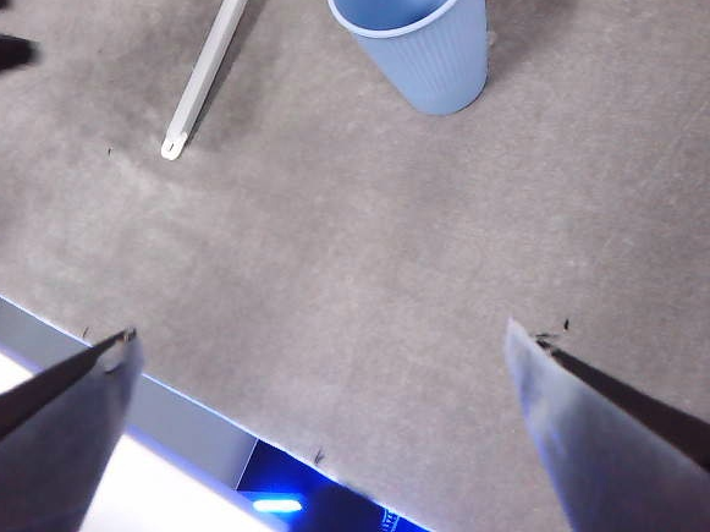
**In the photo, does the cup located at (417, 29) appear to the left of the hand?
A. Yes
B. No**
B.

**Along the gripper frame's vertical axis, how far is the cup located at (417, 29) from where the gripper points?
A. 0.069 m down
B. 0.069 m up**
B.

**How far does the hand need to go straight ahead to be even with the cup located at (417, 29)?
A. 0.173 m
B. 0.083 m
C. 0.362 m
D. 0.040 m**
A.

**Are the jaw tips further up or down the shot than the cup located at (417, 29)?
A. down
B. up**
A.

